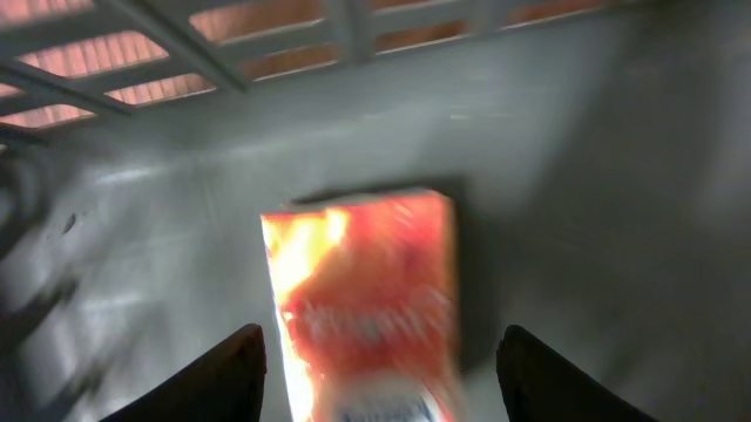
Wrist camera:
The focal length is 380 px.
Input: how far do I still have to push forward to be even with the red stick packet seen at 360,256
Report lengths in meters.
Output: roughly 0.017 meters
